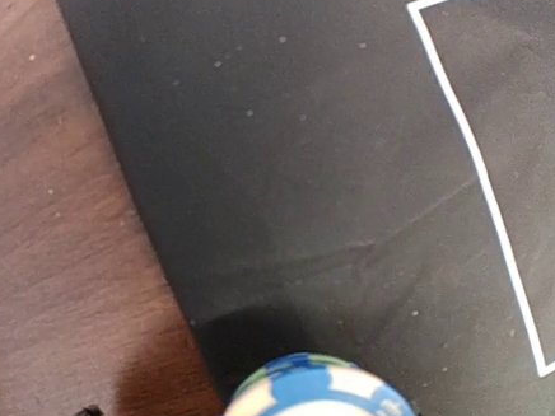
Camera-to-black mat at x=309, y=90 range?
9.2 centimetres
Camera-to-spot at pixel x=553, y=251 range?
9.3 centimetres
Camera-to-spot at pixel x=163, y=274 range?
9.8 centimetres
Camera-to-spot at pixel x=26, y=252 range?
9.9 centimetres
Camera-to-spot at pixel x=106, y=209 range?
9.8 centimetres
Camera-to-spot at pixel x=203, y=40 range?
9.1 centimetres
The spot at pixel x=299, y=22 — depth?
9.1 centimetres
